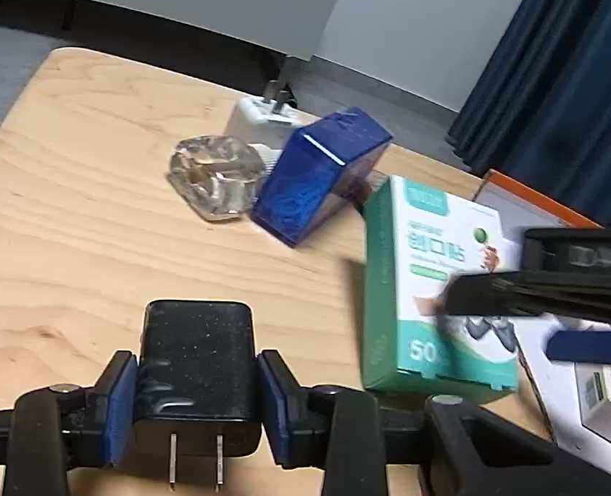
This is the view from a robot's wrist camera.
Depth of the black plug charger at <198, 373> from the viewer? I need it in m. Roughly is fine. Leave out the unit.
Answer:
0.14
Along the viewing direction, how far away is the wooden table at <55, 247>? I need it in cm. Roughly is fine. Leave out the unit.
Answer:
22
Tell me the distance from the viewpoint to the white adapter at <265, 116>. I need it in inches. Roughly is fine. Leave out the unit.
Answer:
12
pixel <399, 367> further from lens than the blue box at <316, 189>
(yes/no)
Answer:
no
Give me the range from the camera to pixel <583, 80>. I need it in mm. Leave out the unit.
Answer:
1423
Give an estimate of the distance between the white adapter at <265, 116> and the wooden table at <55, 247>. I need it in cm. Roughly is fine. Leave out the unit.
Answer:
15
